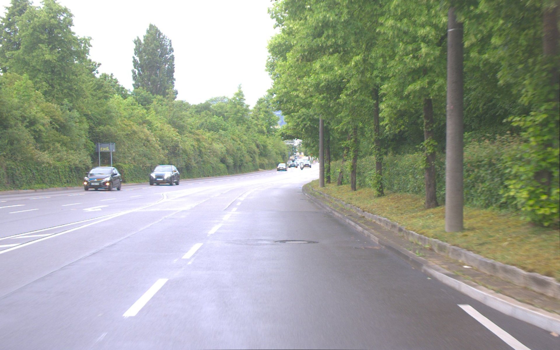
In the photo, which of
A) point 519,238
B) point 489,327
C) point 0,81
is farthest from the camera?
point 0,81

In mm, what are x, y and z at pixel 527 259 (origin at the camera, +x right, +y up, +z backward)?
(2932, -1023, -11755)

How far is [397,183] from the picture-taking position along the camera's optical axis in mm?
34389

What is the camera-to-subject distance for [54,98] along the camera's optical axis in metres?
62.4

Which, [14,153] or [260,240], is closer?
[260,240]

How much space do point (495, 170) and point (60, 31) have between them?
193 ft

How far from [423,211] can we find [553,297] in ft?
43.7

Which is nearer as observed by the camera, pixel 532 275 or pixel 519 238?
pixel 532 275

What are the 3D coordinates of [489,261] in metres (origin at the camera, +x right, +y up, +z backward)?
(2.62, -1.11, -12.38)

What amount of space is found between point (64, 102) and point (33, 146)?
13.2 metres

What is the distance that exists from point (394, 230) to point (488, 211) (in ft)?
8.07

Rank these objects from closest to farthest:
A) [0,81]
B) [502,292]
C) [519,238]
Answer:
[502,292], [519,238], [0,81]

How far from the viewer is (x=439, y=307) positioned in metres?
10.4

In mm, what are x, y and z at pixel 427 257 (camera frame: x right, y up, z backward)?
(2193, -1260, -14683)

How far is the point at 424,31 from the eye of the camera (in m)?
21.7

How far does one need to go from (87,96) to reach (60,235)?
53.8 metres

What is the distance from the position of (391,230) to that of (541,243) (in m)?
8.06

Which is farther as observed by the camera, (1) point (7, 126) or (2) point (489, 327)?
(1) point (7, 126)

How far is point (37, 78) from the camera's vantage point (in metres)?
63.6

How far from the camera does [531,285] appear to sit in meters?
10.7

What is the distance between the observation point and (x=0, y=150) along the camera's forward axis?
172 ft

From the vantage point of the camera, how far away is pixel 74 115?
217 ft

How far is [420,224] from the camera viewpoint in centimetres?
1928
